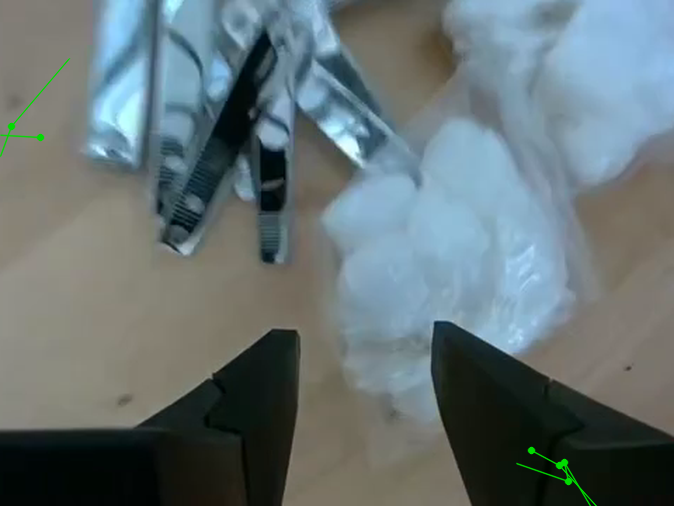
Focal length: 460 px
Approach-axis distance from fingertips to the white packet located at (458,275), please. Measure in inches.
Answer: 1.1 inches
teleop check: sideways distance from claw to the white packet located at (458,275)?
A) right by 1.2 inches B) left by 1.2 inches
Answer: A) right by 1.2 inches
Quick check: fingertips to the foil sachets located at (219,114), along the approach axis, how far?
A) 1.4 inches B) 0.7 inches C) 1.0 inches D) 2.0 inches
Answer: D) 2.0 inches
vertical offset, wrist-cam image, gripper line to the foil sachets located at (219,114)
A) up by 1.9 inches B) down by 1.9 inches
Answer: A) up by 1.9 inches
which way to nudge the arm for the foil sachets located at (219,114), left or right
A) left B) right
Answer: A) left
